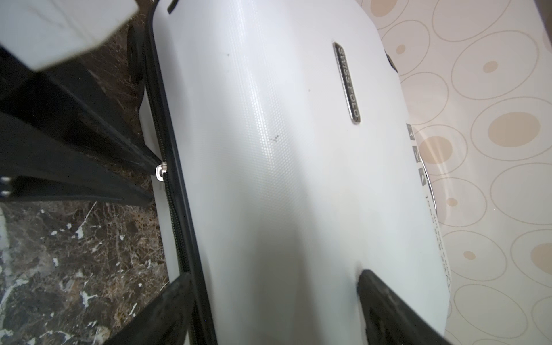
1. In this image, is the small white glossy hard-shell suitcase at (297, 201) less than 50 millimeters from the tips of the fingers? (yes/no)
Yes
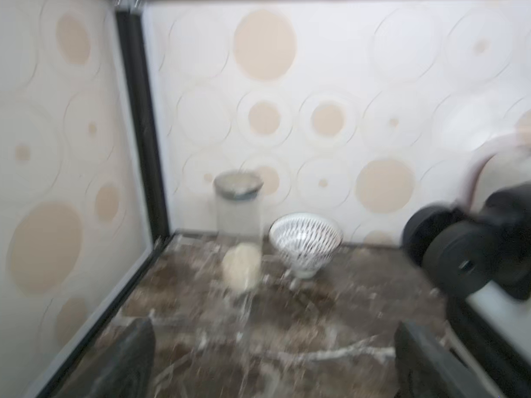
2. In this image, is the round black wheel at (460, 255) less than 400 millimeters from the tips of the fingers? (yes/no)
Yes
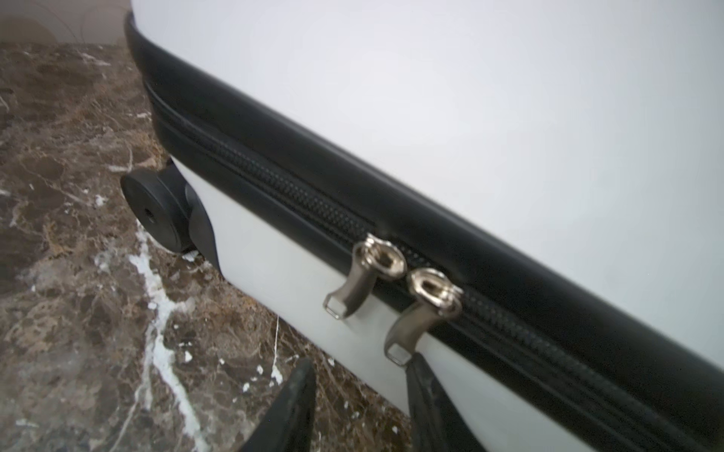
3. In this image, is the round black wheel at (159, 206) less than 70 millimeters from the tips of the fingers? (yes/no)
No
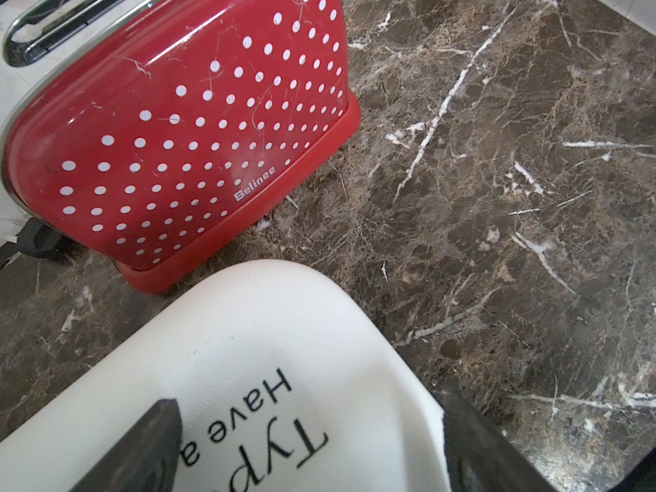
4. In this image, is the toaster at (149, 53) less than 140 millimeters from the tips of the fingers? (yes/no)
No
